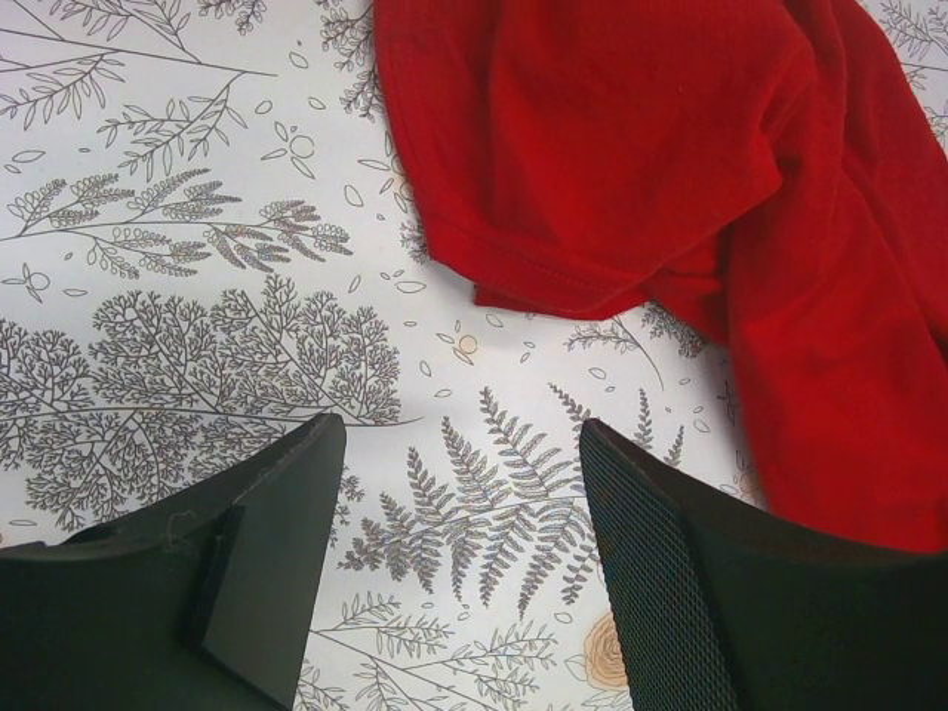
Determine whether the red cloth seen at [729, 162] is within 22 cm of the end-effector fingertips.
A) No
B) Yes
B) Yes
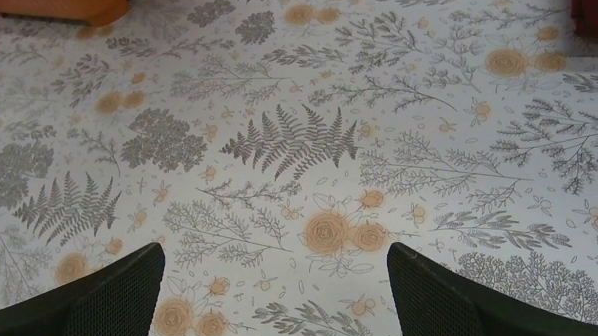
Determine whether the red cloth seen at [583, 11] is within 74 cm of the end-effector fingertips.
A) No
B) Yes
B) Yes
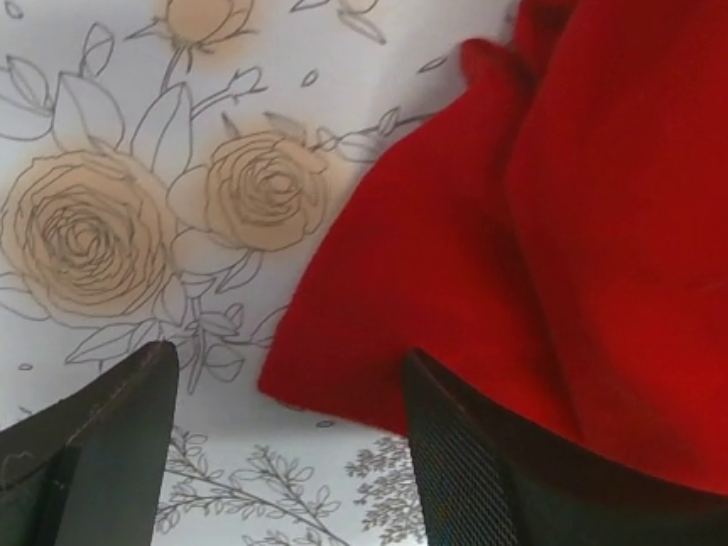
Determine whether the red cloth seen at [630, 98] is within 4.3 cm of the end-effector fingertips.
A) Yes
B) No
B) No
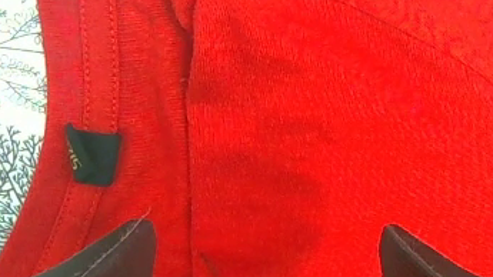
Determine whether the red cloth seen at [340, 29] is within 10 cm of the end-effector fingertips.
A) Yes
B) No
A) Yes
